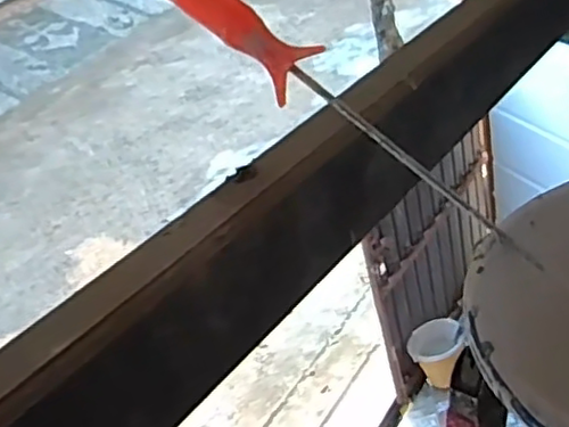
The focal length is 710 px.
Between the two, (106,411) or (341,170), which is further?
(341,170)

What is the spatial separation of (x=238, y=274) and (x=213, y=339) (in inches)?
2.03

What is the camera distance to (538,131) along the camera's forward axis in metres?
2.739

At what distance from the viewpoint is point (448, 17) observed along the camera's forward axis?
0.743 m

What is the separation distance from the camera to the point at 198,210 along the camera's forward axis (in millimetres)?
556

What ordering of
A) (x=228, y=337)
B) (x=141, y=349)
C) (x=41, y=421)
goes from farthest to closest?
(x=228, y=337) > (x=141, y=349) > (x=41, y=421)

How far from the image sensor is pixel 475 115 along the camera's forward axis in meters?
0.785

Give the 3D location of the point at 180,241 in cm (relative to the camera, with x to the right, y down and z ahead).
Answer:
(-7.0, 2.1, 52.7)

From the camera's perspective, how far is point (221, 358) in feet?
1.815

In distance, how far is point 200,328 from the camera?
53.1 cm

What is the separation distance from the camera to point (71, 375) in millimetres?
443

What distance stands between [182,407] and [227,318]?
7.2 cm

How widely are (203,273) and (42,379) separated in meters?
0.128

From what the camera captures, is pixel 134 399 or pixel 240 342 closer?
pixel 134 399

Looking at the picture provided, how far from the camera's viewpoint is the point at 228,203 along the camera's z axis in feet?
1.810

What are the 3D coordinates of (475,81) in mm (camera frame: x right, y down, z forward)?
(208, -145, 764)

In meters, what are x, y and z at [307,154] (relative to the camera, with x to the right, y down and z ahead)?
(0.021, -0.046, 0.574)

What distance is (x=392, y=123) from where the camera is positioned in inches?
25.58

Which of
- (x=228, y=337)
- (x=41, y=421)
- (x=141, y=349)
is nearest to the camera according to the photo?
(x=41, y=421)

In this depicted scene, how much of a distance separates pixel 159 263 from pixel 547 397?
330 millimetres

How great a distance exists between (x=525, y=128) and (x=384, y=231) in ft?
2.384

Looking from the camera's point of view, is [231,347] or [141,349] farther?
[231,347]

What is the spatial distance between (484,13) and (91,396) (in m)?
0.515
